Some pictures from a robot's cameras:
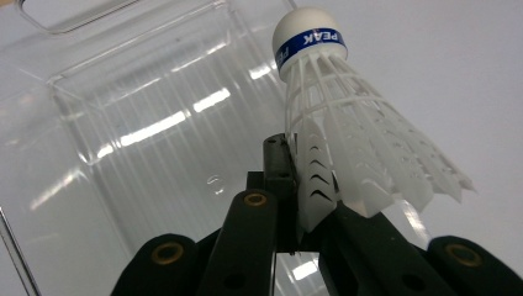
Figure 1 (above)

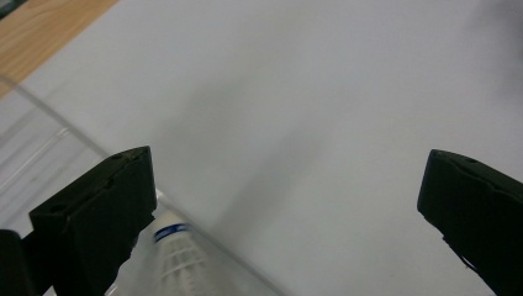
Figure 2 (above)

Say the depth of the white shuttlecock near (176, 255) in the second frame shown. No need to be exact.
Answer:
20 centimetres.
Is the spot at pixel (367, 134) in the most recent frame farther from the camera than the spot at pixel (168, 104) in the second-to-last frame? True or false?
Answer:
True.
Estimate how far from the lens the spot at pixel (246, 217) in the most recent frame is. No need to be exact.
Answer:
21 centimetres.
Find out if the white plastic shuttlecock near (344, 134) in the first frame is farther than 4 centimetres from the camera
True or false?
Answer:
True.
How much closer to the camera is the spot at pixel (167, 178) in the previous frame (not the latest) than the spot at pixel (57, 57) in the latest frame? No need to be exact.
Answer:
6 centimetres.
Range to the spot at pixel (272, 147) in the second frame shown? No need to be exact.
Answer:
23 centimetres.
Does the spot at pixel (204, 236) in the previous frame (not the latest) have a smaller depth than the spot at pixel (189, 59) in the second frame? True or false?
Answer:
True.
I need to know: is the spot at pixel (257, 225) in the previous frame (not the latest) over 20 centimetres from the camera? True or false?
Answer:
False.
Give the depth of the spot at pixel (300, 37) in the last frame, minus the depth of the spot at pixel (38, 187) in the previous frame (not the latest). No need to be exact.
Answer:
8 centimetres.
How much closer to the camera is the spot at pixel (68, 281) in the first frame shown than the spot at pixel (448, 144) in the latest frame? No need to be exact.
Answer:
6 centimetres.
